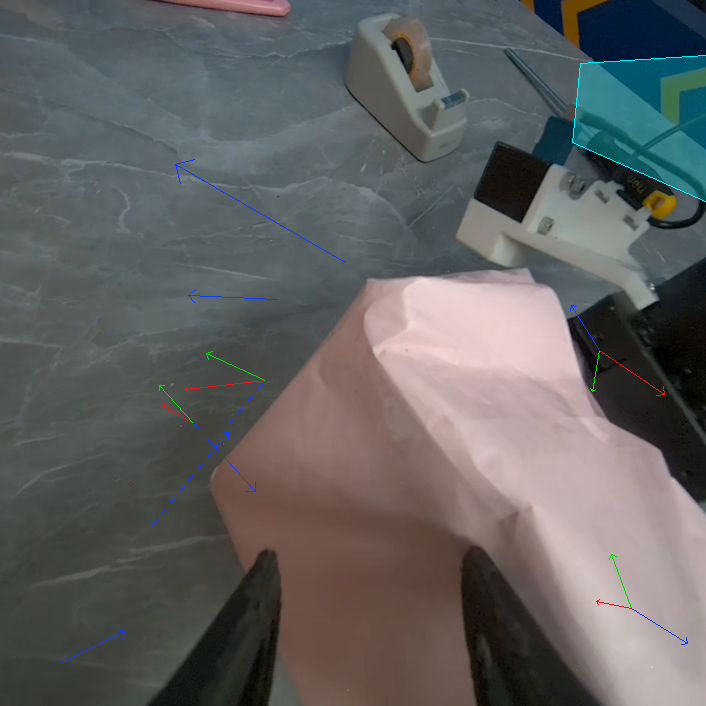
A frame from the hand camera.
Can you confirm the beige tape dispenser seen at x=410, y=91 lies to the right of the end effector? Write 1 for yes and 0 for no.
1
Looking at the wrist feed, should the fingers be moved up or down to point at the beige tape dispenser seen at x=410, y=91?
up
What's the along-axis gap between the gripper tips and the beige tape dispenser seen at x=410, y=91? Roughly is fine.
0.32 m
